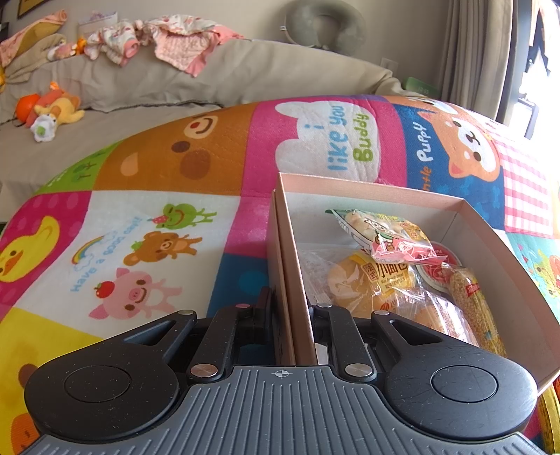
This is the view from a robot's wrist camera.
[request] Estimate depth: pixel (248, 300). Answer in millimetres.
[reply] 177 mm
[request] What's the straight distance from pixel (354, 207) over to pixel (270, 133), in millimetres?
[reply] 147 mm
[request] So how far away from us is pixel (155, 159) in this picture, in millimetres?
[reply] 283 mm
